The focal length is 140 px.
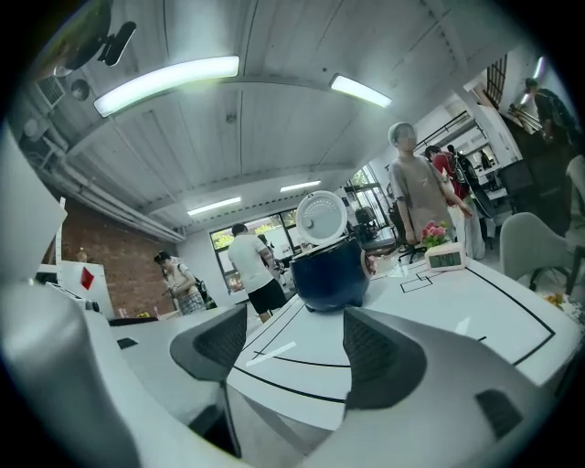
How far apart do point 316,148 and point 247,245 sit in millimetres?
2592

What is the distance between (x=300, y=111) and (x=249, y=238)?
6.584 ft

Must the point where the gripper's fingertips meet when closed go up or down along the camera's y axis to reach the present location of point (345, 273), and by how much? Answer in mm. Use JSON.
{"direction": "down", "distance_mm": 55}

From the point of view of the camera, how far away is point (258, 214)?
4.593 m

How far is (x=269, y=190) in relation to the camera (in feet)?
12.393

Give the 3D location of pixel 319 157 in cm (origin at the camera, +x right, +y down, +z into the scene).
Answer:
(69.0, -198.5, 310.1)

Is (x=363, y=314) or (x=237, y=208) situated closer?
(x=363, y=314)

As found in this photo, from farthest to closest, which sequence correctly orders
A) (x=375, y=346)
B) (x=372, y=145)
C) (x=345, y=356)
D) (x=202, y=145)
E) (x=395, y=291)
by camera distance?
(x=372, y=145) > (x=202, y=145) > (x=395, y=291) > (x=345, y=356) > (x=375, y=346)

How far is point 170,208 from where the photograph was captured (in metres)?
2.524

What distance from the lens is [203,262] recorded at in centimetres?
384.9

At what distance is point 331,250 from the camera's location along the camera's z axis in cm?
40.0

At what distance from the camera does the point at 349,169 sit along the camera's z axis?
3875 millimetres

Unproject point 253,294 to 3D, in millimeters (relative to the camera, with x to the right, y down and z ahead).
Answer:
(-468, 705, 1600)

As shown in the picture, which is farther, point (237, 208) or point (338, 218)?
point (237, 208)

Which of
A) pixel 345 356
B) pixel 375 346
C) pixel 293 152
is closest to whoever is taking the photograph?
pixel 375 346

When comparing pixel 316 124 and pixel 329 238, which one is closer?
pixel 329 238

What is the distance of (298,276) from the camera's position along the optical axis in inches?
18.32

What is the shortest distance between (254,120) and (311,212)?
1863 millimetres

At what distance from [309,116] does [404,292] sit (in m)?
2.564

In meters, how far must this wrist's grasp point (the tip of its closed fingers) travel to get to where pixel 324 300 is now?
0.354

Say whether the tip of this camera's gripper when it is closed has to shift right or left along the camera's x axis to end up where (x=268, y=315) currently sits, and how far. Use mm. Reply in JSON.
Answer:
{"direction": "left", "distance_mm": 290}

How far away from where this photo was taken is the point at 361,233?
5.210 metres

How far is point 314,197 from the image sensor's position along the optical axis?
678mm

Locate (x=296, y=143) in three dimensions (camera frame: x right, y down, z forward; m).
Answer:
(0.096, -1.824, 2.348)

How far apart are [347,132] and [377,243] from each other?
3.258m

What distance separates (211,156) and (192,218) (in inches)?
95.53

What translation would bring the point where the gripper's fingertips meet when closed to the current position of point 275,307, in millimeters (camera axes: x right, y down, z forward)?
(-193, 822, 1506)
